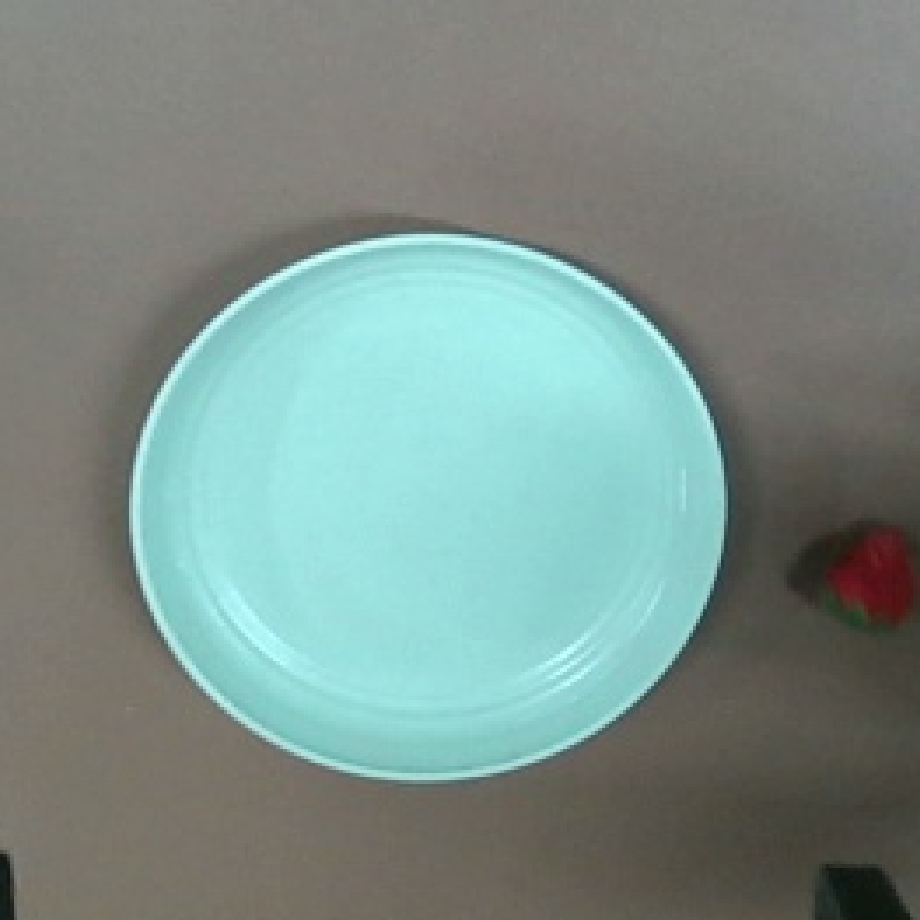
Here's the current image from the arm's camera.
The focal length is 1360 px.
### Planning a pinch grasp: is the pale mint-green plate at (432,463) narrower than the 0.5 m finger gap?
yes

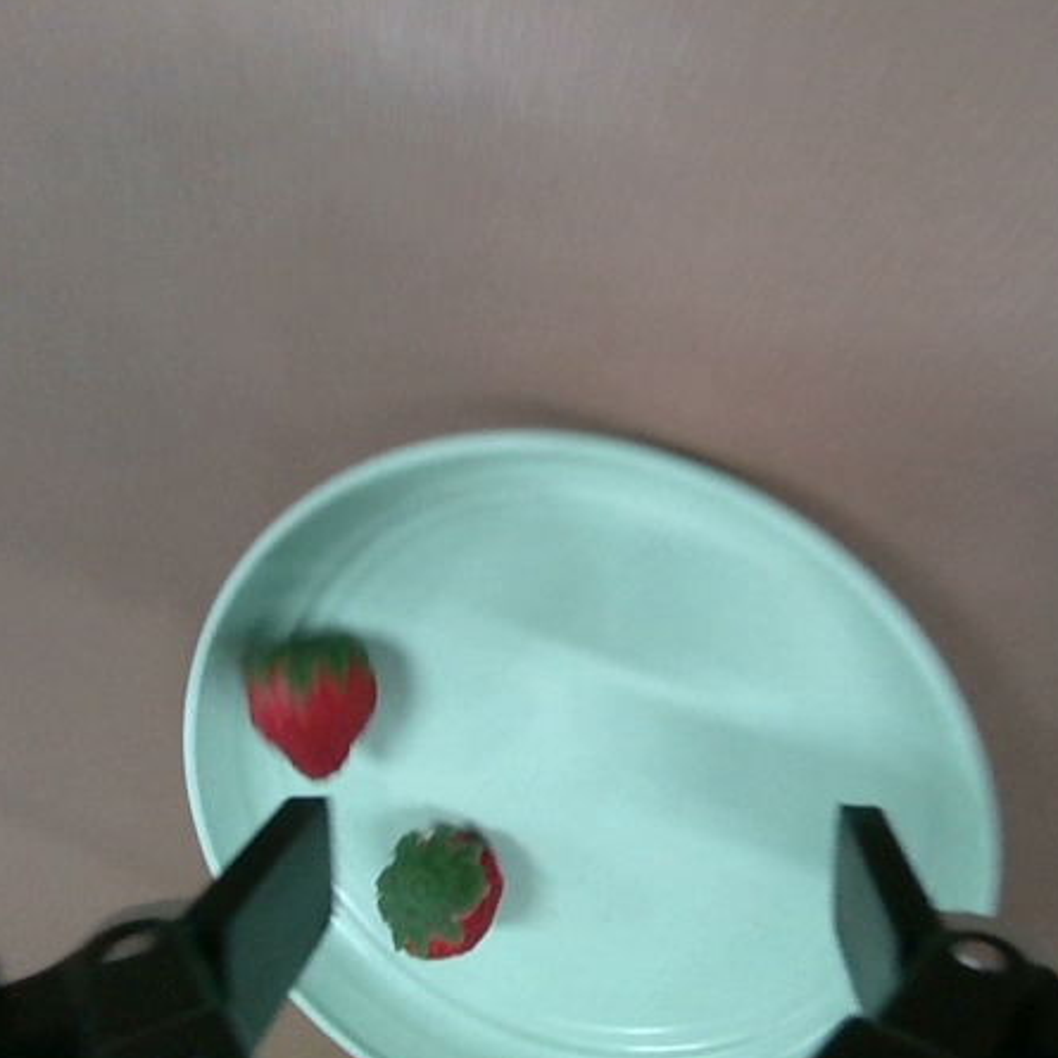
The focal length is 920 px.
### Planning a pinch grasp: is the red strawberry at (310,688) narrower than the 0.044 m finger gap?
yes

